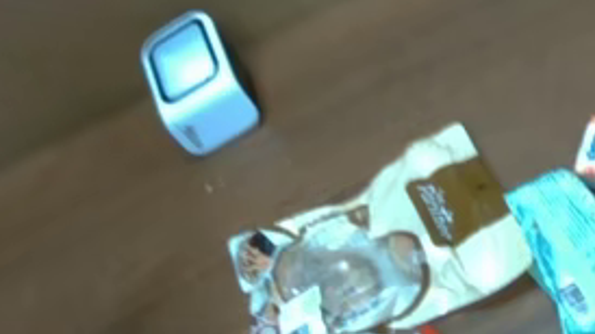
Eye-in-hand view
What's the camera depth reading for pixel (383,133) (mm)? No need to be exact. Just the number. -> 648
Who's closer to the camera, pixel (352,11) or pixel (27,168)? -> pixel (352,11)
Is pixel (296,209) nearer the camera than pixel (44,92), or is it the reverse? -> pixel (296,209)
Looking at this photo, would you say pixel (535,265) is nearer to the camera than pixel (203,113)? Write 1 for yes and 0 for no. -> 1
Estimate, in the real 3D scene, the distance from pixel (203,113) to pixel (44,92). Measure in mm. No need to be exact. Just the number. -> 285
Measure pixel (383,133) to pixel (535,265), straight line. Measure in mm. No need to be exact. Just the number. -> 222
